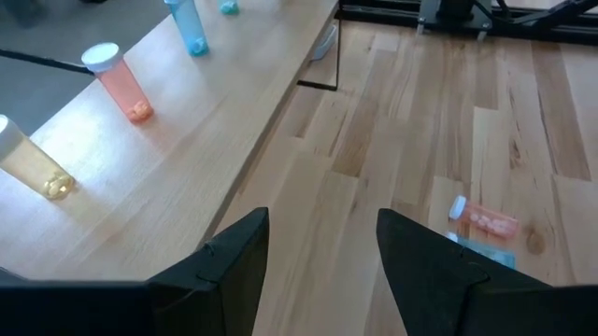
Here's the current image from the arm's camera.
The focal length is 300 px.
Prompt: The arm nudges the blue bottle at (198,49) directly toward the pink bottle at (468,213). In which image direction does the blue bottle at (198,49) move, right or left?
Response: Right

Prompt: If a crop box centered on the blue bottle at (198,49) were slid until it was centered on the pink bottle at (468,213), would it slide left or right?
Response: Right

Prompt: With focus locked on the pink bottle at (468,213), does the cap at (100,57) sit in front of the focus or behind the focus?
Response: In front of the focus

